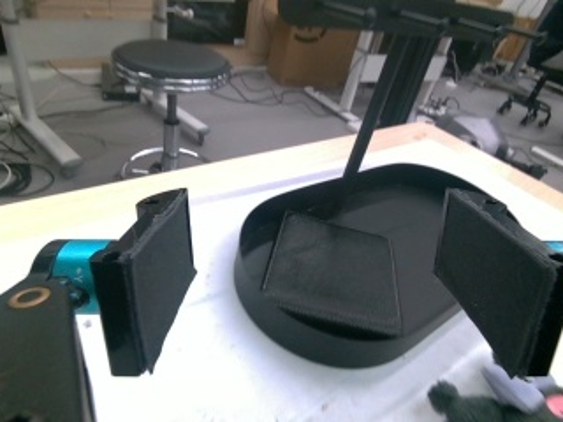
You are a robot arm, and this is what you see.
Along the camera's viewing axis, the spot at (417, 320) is 0.3 m out.
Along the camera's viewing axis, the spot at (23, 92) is 1.4 m out.
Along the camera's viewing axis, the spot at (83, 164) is 1.5 m out.
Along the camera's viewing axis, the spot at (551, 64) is 2.7 m out.
